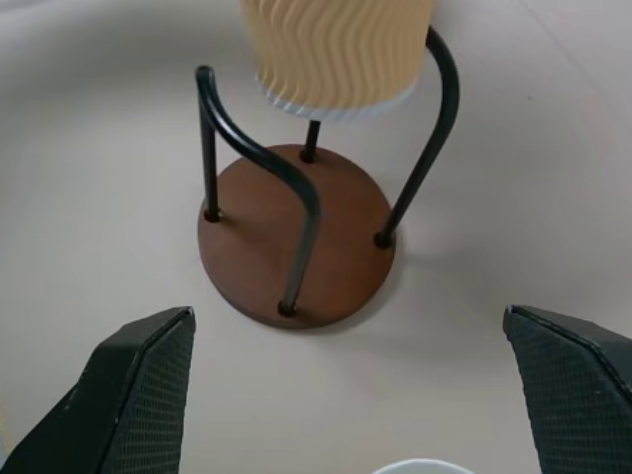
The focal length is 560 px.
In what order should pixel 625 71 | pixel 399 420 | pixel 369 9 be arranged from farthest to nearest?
pixel 625 71 → pixel 399 420 → pixel 369 9

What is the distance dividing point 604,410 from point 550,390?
0.015 m

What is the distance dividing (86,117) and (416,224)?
197mm

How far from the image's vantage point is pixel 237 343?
27.1 cm

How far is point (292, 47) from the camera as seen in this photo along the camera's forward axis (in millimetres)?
159

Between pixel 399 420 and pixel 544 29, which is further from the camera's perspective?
pixel 544 29

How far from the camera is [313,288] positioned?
0.921 ft

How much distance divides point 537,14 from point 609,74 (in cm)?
6.5

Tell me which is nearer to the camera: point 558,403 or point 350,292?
point 558,403

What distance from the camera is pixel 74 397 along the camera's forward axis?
68 millimetres

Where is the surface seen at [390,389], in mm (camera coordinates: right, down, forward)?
(36, 74, 271)

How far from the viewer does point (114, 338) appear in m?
0.081

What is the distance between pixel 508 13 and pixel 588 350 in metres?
0.374

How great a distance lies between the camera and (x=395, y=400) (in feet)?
0.883

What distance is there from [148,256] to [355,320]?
0.111 m

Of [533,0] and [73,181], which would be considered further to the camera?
[533,0]

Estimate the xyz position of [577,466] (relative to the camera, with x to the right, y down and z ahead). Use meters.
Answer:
(0.037, 0.032, 0.078)

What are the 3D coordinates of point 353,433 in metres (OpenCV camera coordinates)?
(0.018, 0.092, 0.260)

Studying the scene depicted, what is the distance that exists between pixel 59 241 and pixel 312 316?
0.137 m

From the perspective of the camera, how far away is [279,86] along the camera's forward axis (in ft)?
0.570

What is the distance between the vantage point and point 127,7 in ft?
1.176

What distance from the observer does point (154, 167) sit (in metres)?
0.310

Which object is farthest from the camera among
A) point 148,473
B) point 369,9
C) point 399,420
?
point 399,420
